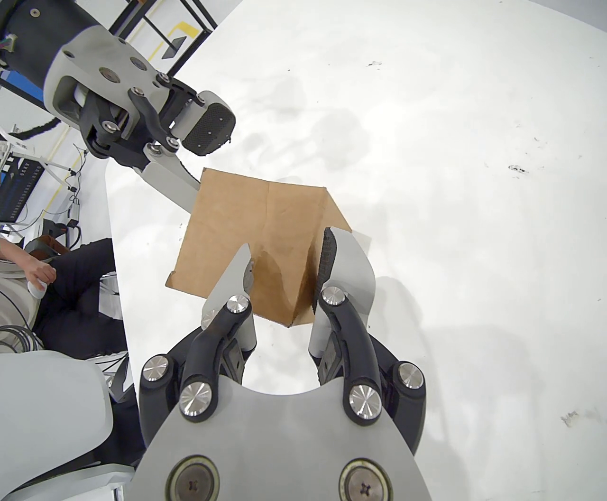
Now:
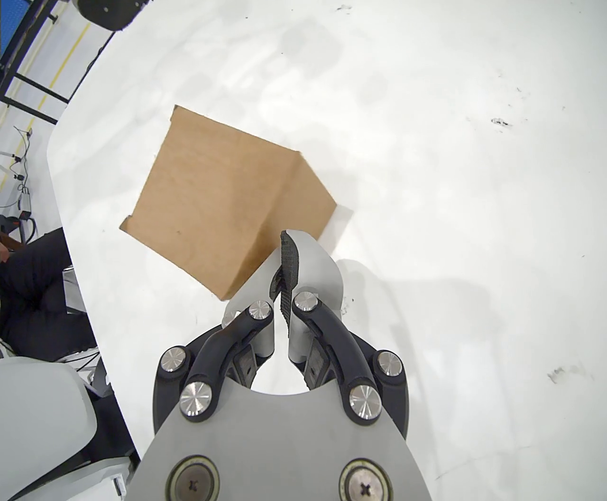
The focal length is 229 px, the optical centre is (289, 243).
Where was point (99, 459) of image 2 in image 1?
[108, 462]
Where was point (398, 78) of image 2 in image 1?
[421, 126]
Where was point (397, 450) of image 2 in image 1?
on the gripper
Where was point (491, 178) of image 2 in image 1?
[507, 220]
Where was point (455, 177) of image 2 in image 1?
[472, 217]
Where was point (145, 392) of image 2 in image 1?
hidden
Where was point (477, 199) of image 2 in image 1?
[493, 239]
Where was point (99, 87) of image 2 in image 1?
hidden
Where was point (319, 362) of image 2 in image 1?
on the gripper
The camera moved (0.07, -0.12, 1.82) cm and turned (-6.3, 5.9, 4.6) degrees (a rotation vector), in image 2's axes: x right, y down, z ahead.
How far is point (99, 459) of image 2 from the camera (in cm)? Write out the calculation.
In image 1: (108, 462)
Lens distortion: too large to triangulate
Depth ≈ 38.2 cm
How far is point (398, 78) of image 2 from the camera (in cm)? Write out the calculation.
In image 1: (421, 126)
Lens distortion: too large to triangulate
Depth ≈ 17.0 cm
